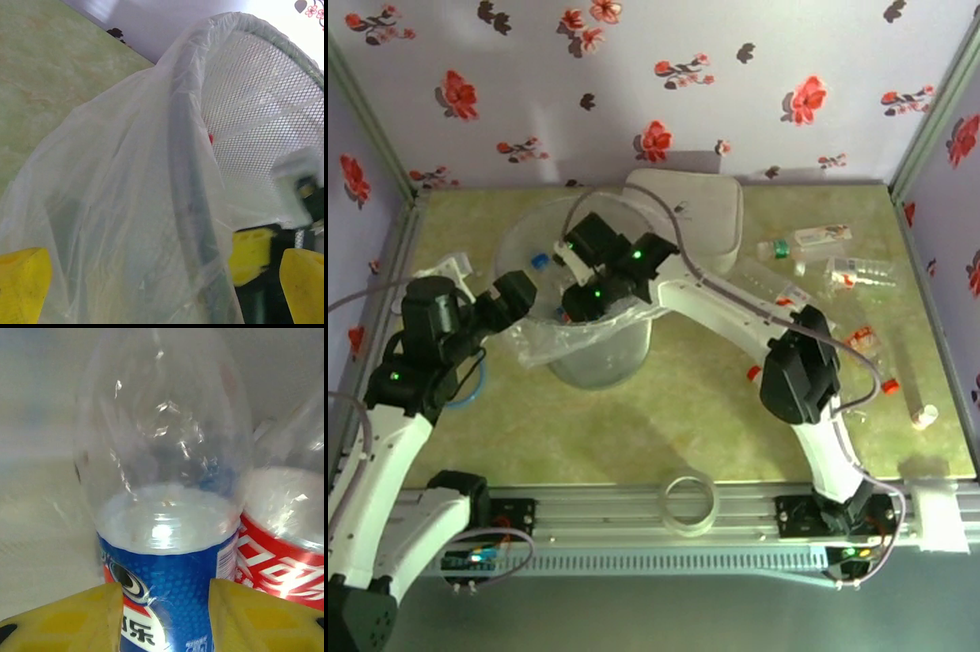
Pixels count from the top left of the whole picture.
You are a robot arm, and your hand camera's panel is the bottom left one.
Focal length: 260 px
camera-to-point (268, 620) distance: 7.1 centimetres
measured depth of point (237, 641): 6.1 centimetres
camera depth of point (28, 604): 27.2 centimetres
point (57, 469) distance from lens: 28.1 centimetres
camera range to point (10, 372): 30.2 centimetres
